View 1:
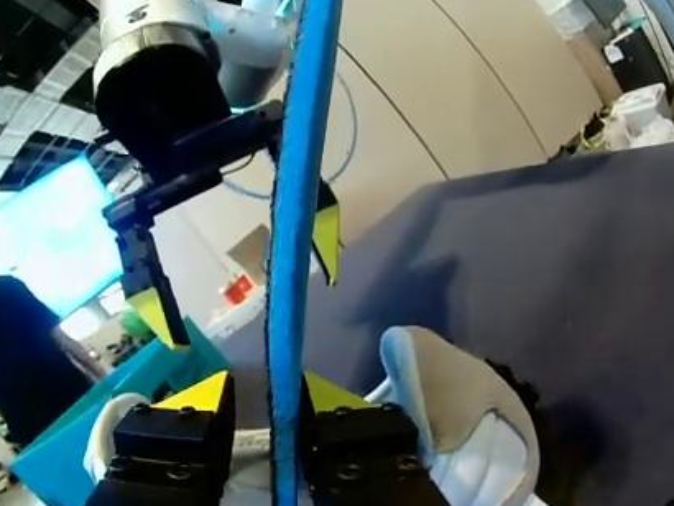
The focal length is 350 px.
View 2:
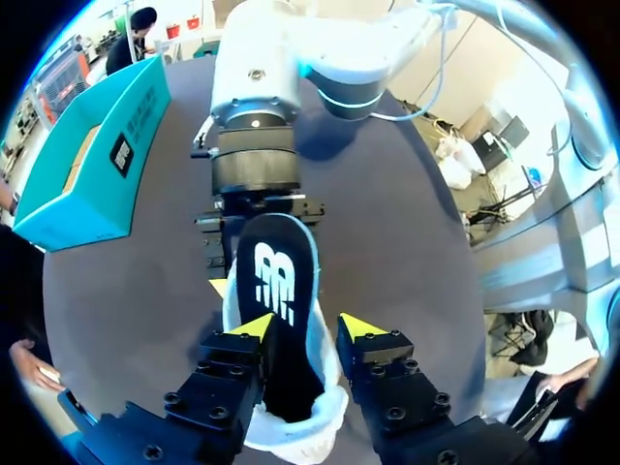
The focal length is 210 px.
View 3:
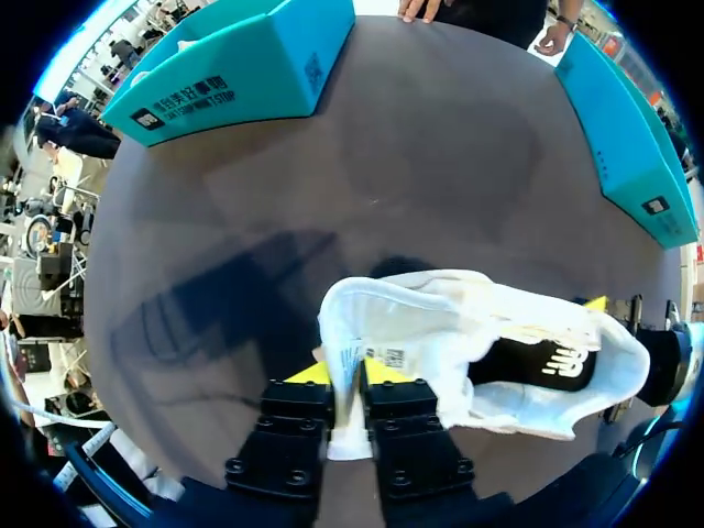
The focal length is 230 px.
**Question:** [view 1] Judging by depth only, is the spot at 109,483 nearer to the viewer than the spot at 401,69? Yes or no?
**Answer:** Yes.

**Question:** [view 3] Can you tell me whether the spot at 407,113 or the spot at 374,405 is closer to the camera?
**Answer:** The spot at 374,405 is closer to the camera.

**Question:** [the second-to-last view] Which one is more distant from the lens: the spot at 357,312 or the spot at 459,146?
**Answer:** The spot at 459,146 sits farther back.

